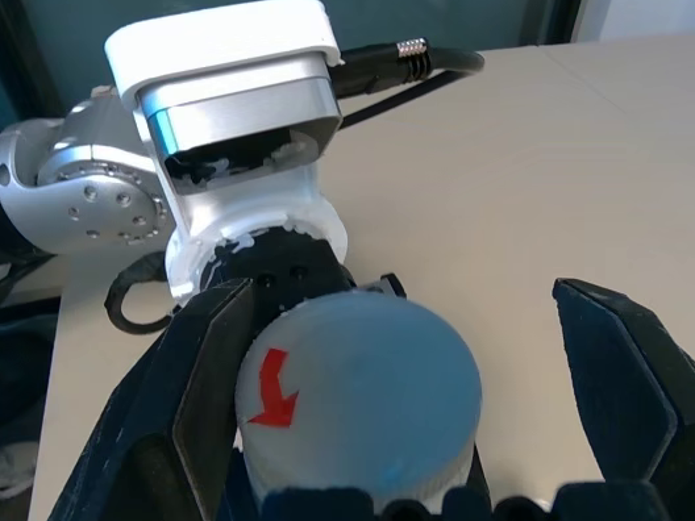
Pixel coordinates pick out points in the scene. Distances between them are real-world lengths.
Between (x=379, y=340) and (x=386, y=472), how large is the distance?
0.099 feet

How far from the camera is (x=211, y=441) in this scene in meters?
0.09

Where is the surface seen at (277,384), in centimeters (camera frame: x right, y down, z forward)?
(-1.4, 2.6, 10.7)

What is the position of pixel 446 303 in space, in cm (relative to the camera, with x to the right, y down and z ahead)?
(7.4, 3.2, 38.6)

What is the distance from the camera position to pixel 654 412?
0.08m

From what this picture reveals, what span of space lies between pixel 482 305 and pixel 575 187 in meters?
0.20

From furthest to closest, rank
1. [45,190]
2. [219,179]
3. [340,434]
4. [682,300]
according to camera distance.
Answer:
[682,300]
[45,190]
[219,179]
[340,434]

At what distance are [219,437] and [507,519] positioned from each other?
0.06m

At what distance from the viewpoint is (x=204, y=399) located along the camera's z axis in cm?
9.2

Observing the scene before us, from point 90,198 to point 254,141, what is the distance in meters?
0.13

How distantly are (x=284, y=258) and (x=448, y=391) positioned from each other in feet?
0.26

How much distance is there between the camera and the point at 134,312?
1.244ft

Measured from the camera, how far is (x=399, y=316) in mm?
119

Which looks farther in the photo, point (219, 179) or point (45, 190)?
point (45, 190)

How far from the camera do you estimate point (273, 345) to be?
11.5 centimetres

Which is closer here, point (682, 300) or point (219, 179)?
point (219, 179)

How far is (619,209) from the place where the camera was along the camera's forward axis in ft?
1.55

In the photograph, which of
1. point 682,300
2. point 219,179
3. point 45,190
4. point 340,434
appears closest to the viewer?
point 340,434

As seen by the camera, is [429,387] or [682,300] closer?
[429,387]

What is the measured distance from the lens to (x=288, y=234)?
0.583 feet

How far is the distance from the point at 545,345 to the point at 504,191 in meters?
0.19

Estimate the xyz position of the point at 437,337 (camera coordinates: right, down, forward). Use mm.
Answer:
(20, 17, 113)

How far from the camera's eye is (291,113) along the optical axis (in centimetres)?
12.7
